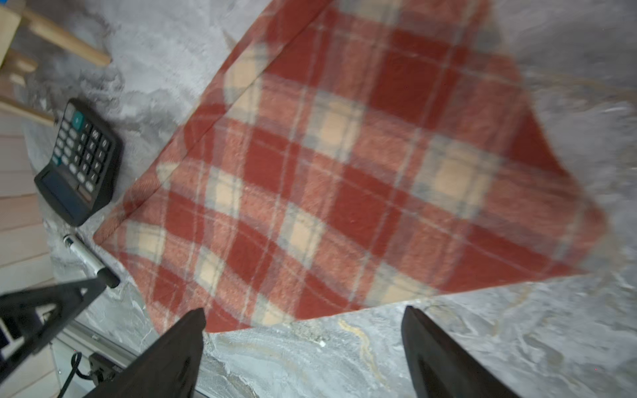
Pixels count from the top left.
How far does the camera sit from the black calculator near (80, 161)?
approximately 30.7 cm
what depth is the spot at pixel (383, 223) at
approximately 18.8 cm
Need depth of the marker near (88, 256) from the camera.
approximately 36.8 cm
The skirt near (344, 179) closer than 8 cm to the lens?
no
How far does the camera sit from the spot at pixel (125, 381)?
approximately 5.9 cm
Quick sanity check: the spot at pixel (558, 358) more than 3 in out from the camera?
yes
